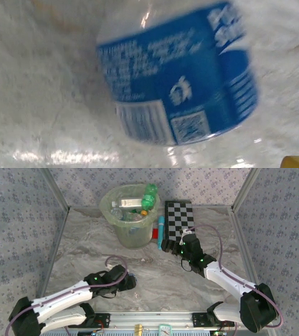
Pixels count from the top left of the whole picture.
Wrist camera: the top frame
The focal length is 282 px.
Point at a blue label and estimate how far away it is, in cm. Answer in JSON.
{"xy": [178, 82], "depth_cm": 9.7}
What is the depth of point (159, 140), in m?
0.105
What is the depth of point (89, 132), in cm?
15.2
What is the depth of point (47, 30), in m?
0.142
